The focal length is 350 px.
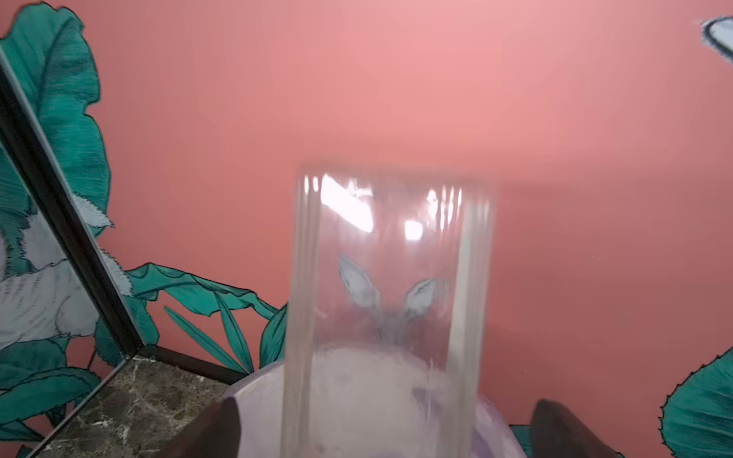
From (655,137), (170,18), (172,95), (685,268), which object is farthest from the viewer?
(172,95)

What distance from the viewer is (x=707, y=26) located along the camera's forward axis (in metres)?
0.24

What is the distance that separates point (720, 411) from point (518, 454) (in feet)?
1.12

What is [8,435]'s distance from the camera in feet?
1.88

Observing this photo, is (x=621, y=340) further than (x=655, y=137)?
Yes

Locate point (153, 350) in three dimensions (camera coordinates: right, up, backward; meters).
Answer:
(-0.422, -0.226, -0.721)

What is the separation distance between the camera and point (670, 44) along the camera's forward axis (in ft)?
0.83

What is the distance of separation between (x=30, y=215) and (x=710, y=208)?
85.4 centimetres

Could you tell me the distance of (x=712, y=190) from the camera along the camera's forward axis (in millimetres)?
288

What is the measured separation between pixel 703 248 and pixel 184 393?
74.9 cm

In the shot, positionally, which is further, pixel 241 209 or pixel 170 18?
pixel 241 209

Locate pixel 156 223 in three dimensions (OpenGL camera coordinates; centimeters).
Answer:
(-31.9, 0.9, -54.7)

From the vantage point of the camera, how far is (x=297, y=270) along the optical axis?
1.515ft

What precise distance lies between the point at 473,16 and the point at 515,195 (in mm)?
162

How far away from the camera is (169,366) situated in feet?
2.20

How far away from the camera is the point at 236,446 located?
0.321 feet

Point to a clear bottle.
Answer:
(389, 300)

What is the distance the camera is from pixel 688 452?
432 millimetres
